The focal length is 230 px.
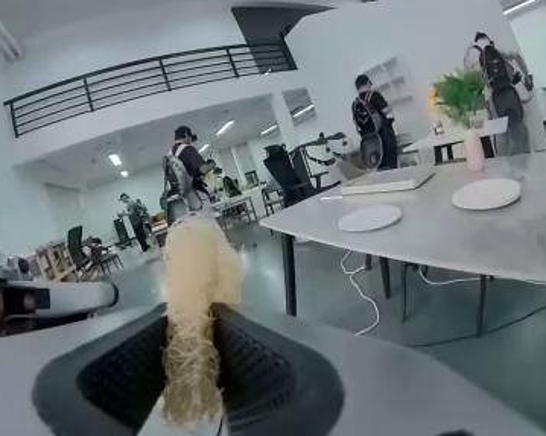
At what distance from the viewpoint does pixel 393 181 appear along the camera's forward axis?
0.78 meters

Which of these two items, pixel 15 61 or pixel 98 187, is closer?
pixel 15 61

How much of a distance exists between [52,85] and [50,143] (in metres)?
1.12

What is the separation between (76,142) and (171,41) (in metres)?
2.81

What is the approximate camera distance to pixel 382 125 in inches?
112.07

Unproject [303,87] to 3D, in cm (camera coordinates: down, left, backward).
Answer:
(-300.1, -85.8, -505.3)

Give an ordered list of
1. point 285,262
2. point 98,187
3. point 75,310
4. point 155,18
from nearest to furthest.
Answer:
1. point 75,310
2. point 285,262
3. point 155,18
4. point 98,187

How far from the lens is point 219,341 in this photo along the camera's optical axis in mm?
96

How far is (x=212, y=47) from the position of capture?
398.3 cm

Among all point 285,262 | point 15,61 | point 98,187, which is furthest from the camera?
point 98,187

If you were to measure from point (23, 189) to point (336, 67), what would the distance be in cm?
633.0

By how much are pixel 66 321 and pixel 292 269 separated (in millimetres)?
889

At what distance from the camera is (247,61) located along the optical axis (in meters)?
4.42

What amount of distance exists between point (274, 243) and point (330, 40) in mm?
4062

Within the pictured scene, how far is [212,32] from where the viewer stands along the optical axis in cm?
396.0

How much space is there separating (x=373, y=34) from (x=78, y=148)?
5602mm

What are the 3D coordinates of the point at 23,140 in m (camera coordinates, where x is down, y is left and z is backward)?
(-1.257, 4.154, -2.253)

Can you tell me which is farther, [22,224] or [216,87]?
[216,87]

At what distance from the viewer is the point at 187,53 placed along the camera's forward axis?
3.70 meters

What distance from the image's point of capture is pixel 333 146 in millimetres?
4403

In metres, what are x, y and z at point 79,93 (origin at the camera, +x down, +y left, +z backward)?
(-2.205, 3.275, -2.700)

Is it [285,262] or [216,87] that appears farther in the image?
[216,87]

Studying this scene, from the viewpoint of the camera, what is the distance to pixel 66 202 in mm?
3832
